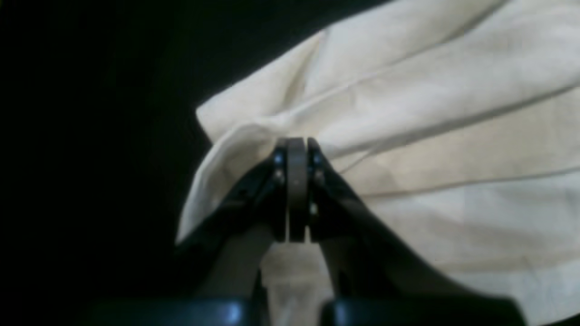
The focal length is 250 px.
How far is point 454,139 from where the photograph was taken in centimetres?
13.3

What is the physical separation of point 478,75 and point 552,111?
0.039 metres

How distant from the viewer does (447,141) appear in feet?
0.438

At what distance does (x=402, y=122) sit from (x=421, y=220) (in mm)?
54

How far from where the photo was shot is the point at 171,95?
17.5 cm

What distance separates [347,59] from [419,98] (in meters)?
0.044

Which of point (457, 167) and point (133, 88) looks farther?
point (133, 88)

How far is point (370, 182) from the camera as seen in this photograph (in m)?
0.136

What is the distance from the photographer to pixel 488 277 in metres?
0.131

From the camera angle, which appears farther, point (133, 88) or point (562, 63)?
point (133, 88)

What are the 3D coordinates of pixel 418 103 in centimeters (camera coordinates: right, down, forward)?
(6.6, -3.3, 13.1)

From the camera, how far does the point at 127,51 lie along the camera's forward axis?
183mm

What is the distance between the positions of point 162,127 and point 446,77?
0.184m

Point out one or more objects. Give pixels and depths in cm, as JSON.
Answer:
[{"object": "T-shirt", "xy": [430, 135], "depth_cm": 13.5}]

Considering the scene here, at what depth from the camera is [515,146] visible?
0.408 feet

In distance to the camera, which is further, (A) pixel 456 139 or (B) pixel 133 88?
(B) pixel 133 88

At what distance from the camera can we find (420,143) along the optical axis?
0.448 feet

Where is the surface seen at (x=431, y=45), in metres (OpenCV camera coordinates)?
(0.074, -0.065, 0.132)
